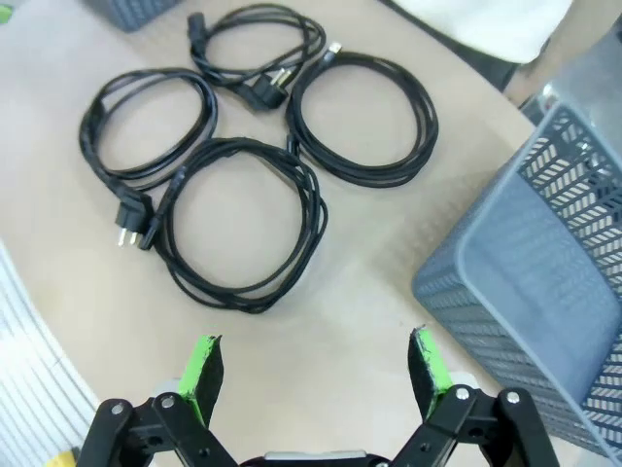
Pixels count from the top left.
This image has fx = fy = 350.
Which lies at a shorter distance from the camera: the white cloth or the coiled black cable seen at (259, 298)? coiled black cable
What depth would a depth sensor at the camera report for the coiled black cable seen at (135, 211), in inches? 11.8
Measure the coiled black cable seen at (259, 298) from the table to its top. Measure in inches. 1.7
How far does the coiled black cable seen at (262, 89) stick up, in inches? 1.5
